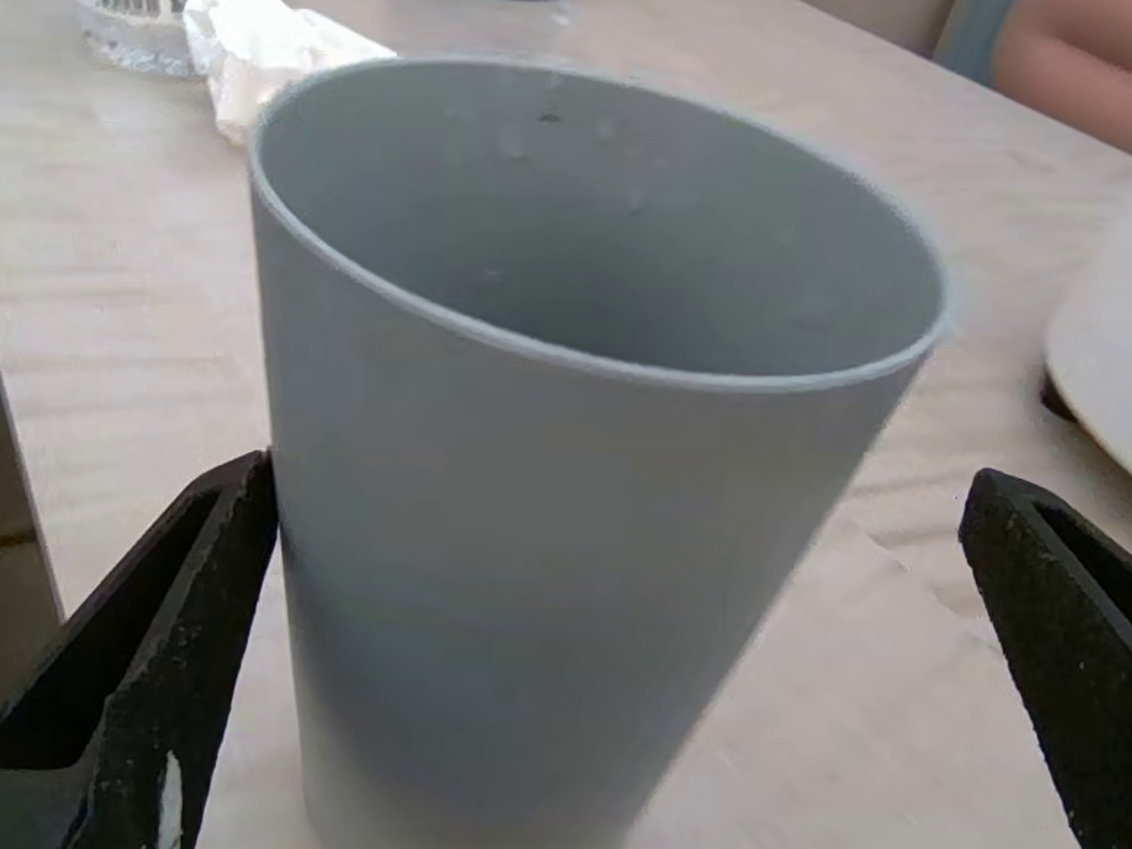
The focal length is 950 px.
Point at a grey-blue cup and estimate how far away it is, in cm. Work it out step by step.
Pixel: (604, 301)
Edge pixels: (585, 75), (645, 799)
Size in the image = sqrt((645 - 585)**2 + (799 - 75)**2) = 726 px
True size ~ 10.6 cm
Depth = focal length * true size / size in the image = 950 * 10.6 / 726 = 13.9 cm
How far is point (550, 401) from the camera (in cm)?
8.4
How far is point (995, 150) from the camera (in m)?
0.579
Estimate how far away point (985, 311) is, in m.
0.384
